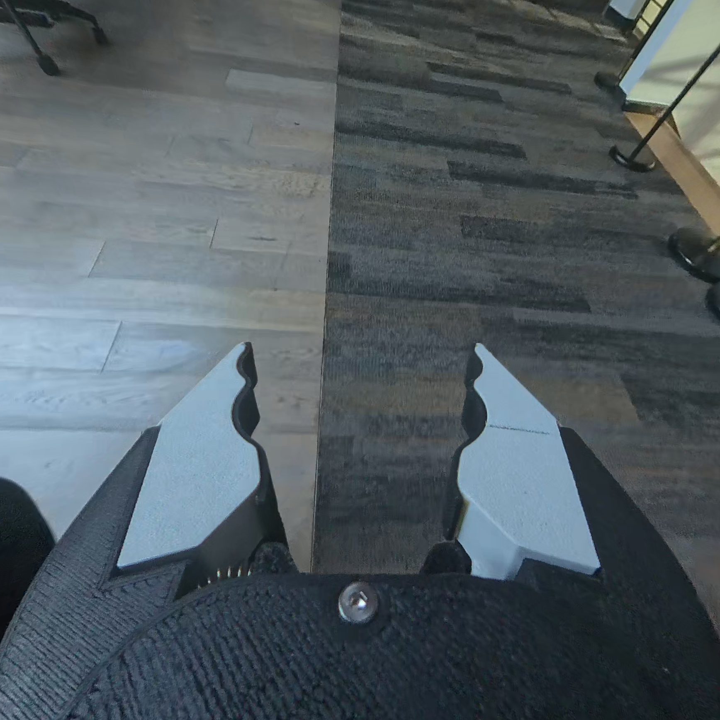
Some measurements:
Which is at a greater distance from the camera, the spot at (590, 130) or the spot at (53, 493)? the spot at (590, 130)
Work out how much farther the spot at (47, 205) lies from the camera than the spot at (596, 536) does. 1.2 metres
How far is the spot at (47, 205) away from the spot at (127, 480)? 1.7 metres
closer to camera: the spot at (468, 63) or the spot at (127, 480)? the spot at (127, 480)
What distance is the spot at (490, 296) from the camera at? 1.3 metres
